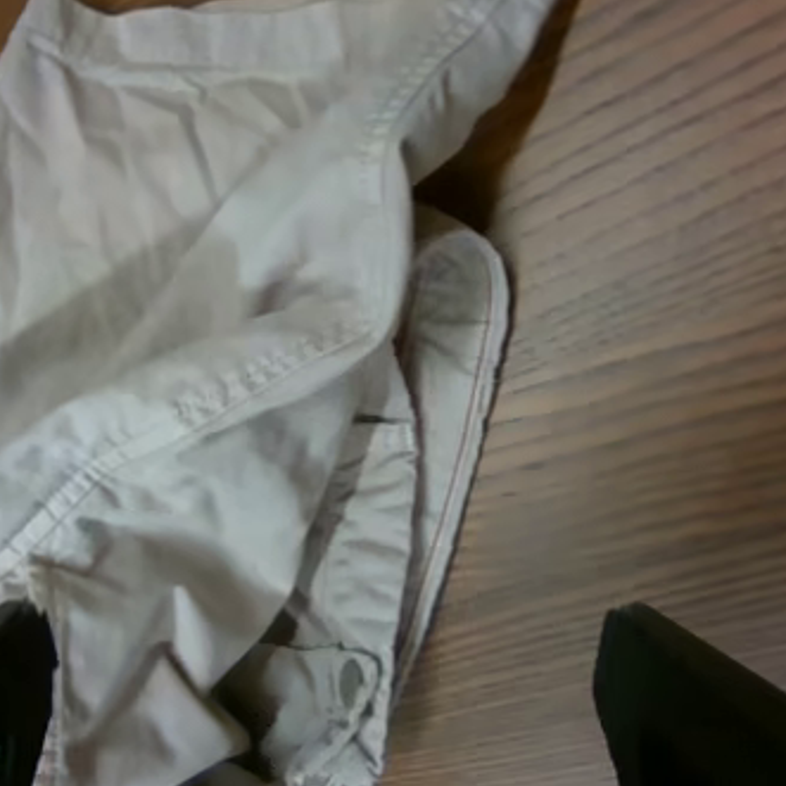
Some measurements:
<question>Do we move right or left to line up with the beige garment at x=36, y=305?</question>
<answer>left</answer>
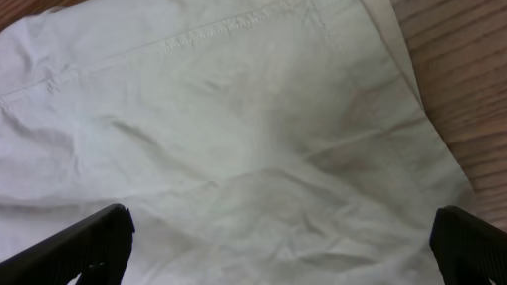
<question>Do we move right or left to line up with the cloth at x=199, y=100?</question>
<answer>left</answer>
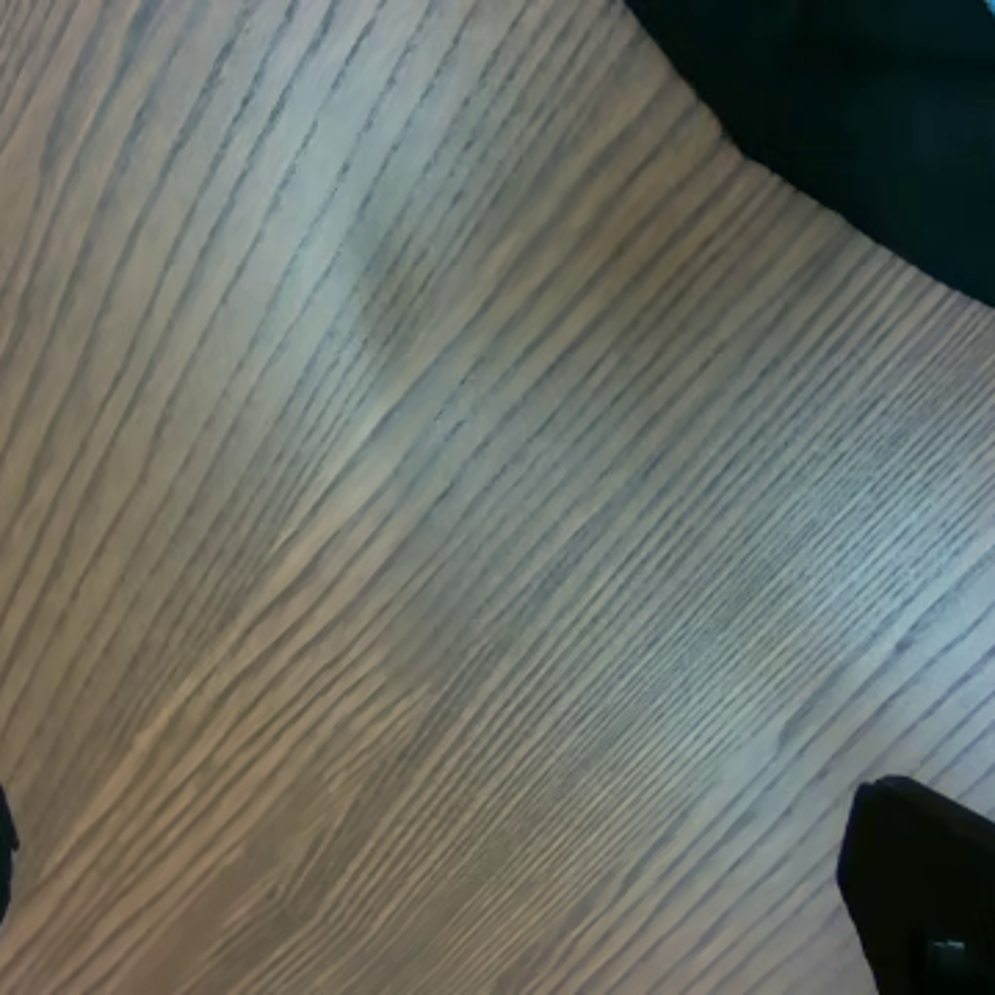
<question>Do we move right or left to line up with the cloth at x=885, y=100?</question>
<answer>right</answer>
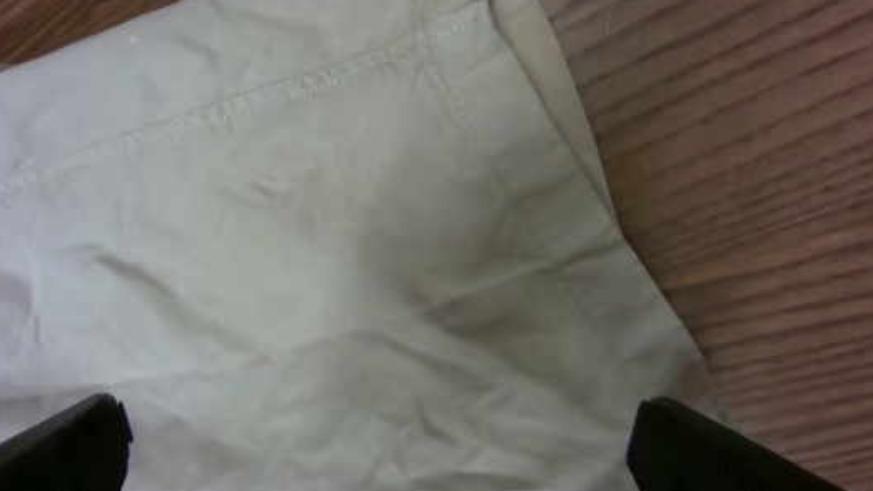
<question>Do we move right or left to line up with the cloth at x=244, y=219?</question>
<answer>left</answer>
